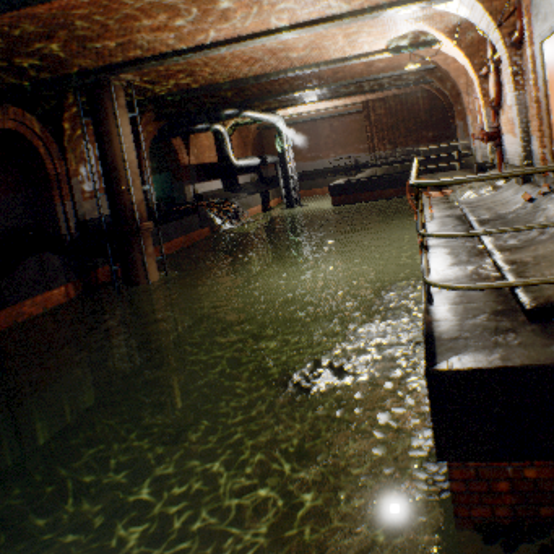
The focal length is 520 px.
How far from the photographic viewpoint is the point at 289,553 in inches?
394

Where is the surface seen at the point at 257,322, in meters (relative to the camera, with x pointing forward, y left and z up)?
(23.24, 0.80, -1.82)

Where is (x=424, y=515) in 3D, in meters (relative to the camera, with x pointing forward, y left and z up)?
(9.32, -2.54, -3.98)

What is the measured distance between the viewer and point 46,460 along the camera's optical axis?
13376mm

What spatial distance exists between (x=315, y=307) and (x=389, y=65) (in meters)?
11.5

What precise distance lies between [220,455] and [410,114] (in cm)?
2221

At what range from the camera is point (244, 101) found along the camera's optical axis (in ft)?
68.7

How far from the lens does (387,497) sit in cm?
1036

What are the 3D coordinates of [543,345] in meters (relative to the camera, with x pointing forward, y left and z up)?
(3.81, -1.95, -0.48)

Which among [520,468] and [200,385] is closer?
[520,468]

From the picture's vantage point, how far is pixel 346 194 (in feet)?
93.0

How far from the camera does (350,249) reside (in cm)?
2917

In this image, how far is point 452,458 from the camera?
3.87m

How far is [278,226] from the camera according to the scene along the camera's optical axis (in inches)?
1383

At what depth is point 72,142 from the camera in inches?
712

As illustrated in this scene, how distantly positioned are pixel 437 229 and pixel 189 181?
20330 millimetres

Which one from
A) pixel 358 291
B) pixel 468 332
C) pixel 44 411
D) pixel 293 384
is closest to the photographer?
pixel 468 332

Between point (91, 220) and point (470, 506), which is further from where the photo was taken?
point (91, 220)

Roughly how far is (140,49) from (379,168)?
20688 mm

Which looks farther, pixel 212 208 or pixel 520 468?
pixel 212 208

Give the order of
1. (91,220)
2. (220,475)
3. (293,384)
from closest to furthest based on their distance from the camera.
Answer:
(220,475), (293,384), (91,220)

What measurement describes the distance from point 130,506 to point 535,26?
486 inches

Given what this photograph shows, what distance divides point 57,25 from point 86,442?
10178 mm
